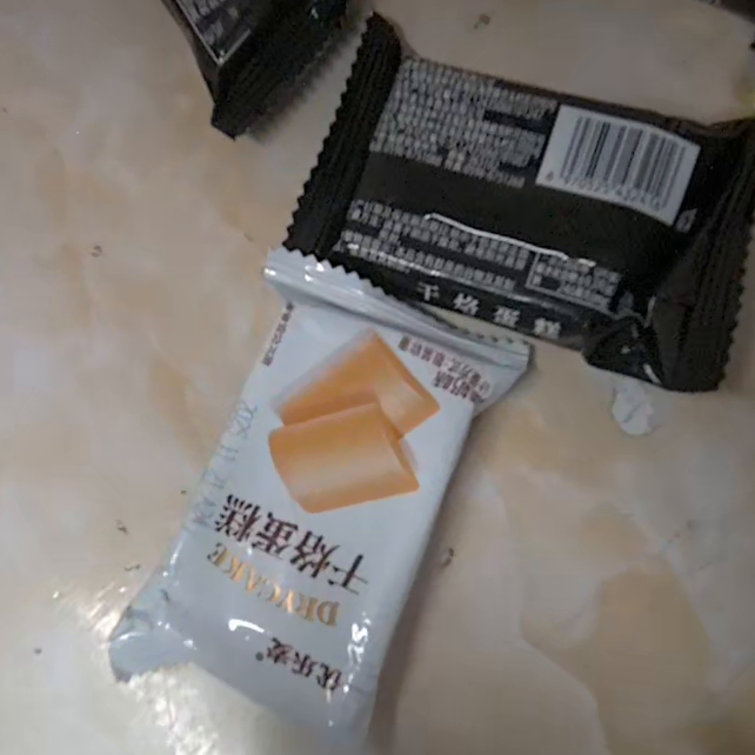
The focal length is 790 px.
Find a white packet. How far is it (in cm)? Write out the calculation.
Location: (273, 595)
Opposite edges: (240, 691), (401, 302)
Apparent size = √((401 - 240)² + (691 - 302)²) = 421 px
Physical size ≈ 7.9 cm
Depth = focal length × physical size / apparent size = 790 × 7.9 / 421 = 14.8 cm
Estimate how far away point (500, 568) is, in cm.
16.1
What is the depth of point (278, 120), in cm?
18.1
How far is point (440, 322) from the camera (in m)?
0.16
